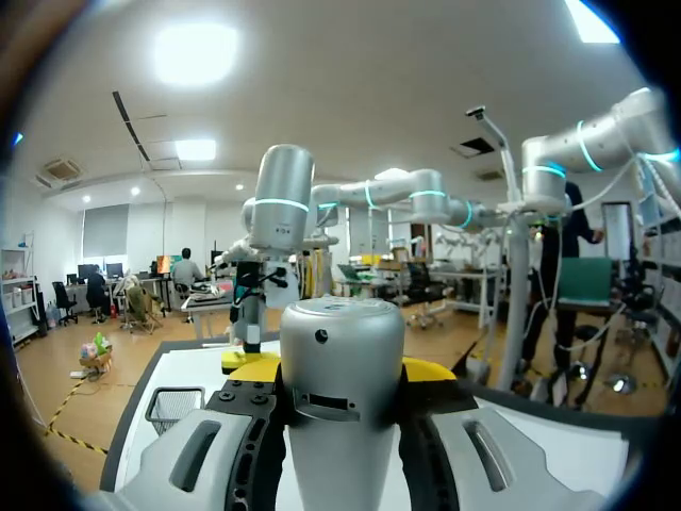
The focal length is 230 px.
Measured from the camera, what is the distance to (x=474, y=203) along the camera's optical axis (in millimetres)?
813

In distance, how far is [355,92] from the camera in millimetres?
1756

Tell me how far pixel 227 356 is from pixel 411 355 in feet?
6.849

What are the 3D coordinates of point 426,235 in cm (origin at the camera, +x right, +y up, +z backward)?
(190.9, 66.7, -513.0)

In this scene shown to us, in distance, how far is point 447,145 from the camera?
9.006 feet

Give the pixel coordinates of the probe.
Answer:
(341, 366)

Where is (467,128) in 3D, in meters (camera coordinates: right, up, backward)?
(1.542, 1.721, -2.179)

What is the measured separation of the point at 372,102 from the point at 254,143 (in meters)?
1.724

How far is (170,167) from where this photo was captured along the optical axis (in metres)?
2.662

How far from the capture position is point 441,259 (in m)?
3.448

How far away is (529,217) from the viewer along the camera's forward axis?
677 millimetres

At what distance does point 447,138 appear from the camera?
2547 millimetres

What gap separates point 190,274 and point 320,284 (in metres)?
2.559

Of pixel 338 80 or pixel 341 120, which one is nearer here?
pixel 338 80

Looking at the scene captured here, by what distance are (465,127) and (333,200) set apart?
2524 mm

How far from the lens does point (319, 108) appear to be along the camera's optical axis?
201.7 cm

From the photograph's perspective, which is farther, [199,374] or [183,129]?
[183,129]

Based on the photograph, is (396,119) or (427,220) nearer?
(427,220)
